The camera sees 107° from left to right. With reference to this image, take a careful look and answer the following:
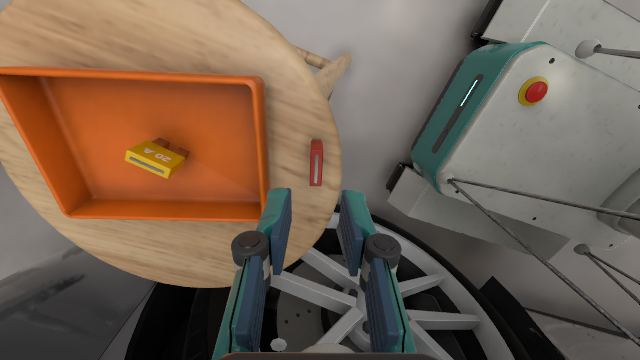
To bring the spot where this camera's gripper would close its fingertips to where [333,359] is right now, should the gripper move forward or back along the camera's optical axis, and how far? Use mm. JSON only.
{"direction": "back", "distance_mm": 104}

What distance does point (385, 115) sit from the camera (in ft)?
2.078

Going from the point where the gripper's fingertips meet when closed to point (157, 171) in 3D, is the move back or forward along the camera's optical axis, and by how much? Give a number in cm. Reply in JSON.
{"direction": "forward", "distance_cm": 2.9}

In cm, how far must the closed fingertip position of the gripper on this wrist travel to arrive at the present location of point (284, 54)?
11.7

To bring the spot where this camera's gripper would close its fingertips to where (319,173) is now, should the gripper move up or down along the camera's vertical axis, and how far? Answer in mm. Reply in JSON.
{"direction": "up", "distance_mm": 27}

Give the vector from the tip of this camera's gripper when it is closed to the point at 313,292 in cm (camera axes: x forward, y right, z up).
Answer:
(30.3, -1.0, -18.4)

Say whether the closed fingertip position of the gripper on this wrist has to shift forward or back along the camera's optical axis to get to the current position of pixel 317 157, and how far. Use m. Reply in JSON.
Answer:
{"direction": "forward", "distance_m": 0.031}

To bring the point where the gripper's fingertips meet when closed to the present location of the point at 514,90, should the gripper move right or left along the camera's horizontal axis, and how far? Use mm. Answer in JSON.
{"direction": "right", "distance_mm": 331}

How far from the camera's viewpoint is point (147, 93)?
0.567 feet

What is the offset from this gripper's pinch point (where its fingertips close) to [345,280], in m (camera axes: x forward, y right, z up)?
(0.363, 0.056, -0.188)

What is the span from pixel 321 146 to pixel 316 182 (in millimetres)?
26

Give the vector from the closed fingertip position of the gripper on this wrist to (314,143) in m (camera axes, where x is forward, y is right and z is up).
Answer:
(0.041, -0.002, 0.049)

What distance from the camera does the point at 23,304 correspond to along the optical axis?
1.097ft

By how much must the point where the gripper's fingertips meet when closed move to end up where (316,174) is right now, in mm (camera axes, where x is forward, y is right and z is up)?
(37, 0, 26)

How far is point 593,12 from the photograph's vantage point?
40.8 cm

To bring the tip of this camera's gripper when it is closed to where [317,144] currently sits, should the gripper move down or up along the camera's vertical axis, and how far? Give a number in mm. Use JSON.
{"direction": "up", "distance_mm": 48}

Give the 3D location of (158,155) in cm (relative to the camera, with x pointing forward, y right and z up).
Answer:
(16.8, -11.4, 1.7)

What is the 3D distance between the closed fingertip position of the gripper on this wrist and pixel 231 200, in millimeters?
112
